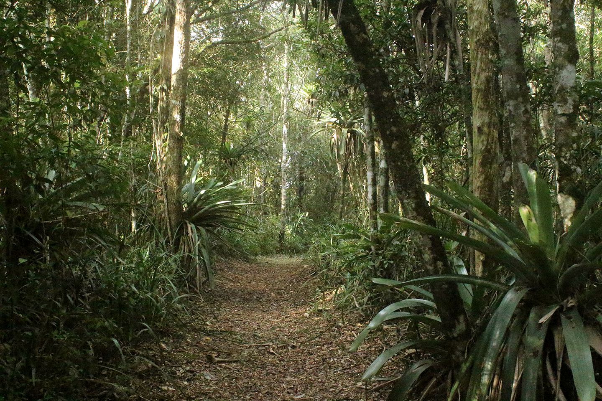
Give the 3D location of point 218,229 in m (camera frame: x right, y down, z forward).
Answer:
(-2.01, 0.71, 11.38)

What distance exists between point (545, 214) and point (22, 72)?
3.26 meters

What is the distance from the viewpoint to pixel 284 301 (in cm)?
713

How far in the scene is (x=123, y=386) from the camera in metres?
3.20

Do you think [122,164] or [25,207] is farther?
[122,164]

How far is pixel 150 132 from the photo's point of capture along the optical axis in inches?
337

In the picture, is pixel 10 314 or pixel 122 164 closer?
pixel 10 314

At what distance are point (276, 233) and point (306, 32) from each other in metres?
9.04

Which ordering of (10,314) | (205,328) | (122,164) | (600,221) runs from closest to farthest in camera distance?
(600,221) → (10,314) → (205,328) → (122,164)

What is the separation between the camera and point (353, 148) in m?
12.3

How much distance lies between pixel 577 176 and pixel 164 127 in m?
5.47

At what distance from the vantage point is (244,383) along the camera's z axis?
3.89 m

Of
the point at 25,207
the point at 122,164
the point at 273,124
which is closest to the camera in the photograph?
the point at 25,207

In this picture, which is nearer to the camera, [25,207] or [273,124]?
[25,207]

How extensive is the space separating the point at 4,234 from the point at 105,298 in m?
0.96

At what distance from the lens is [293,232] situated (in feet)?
52.9

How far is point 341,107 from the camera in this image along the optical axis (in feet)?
27.0

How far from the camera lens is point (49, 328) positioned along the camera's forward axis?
9.98ft

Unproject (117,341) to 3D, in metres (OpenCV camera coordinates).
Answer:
(-1.34, 1.03, 3.41)

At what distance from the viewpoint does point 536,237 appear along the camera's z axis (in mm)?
2568

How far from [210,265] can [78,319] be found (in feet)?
13.4

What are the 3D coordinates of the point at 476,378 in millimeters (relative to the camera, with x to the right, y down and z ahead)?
(910, 923, 2418)

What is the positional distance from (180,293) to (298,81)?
1720cm
